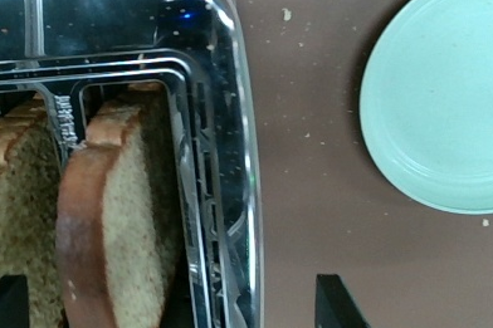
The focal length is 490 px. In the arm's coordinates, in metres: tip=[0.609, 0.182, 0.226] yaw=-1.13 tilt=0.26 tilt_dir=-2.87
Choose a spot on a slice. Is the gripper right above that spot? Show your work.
Slice: pixel (120, 224)
Going straight down, the gripper lands at: (185, 201)
Gap right in the image ≈ -0.024 m
Gap up in the image ≈ 0.006 m (measured in the arm's xy plane; from this camera angle, the point appears below the landing spot)
Image right, in the arm's axes = (cos(yaw), sin(yaw)) = (cos(-1.13), sin(-1.13)) = (0.427, -0.904)
Image up, in the arm's axes = (-sin(yaw), cos(yaw)) = (0.904, 0.427)
Move = gap right * image right + gap up * image up = -0.024 * (0.427, -0.904) + 0.006 * (0.904, 0.427) = (-0.005, 0.024) m
New position = tip + move = (0.609, 0.182) + (-0.005, 0.024) = (0.604, 0.206) m
Length of the move = sqrt((-0.005)^2 + 0.024^2) = 0.025 m
Lined up (within 0.02 m)? 0.025 >= 0.02, so no
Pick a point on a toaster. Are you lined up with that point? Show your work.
Toaster: pixel (64, 23)
Going straight down, the gripper lands at: (185, 201)
Gap right in the image ≈ -0.044 m
Gap up in the image ≈ 0.080 m
Image right, in the arm's axes = (cos(yaw), sin(yaw)) = (cos(-1.13), sin(-1.13)) = (0.427, -0.904)
Image up, in the arm's axes = (-sin(yaw), cos(yaw)) = (0.904, 0.427)
Move = gap right * image right + gap up * image up = -0.044 * (0.427, -0.904) + 0.080 * (0.904, 0.427) = (0.054, 0.074) m
New position = tip + move = (0.609, 0.182) + (0.054, 0.074) = (0.663, 0.256) m
Length of the move = sqrt(0.054^2 + 0.074^2) = 0.092 m
Lined up (within 0.02 m)? 0.092 >= 0.02, so no
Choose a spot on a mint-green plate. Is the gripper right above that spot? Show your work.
Mint-green plate: pixel (481, 98)
Going straight down, the gripper lands at: (185, 201)
Gap right in the image ≈ 0.217 m
Gap up in the image ≈ -0.015 m (measured in the arm's xy plane; from this camera angle, the point appears above the landing spot)
Image right, in the arm's axes = (cos(yaw), sin(yaw)) = (cos(-1.13), sin(-1.13)) = (0.427, -0.904)
Image up, in the arm's axes = (-sin(yaw), cos(yaw)) = (0.904, 0.427)
Move = gap right * image right + gap up * image up = 0.217 * (0.427, -0.904) + (-0.015) * (0.904, 0.427) = (0.079, -0.203) m
New position = tip + move = (0.609, 0.182) + (0.079, -0.203) = (0.688, -0.021) m
Length of the move = sqrt(0.079^2 + (-0.203)^2) = 0.218 m
Lined up (within 0.02 m)? 0.218 >= 0.02, so no
